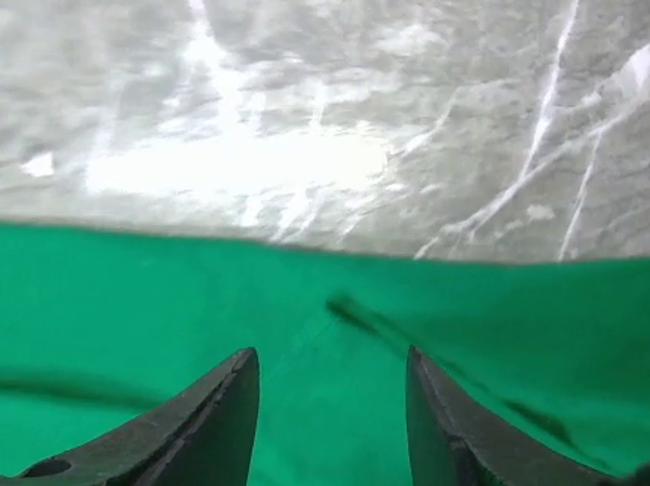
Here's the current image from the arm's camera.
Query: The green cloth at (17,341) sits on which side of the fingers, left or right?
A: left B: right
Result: A
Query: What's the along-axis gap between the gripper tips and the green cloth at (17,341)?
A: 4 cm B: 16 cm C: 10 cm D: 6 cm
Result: D
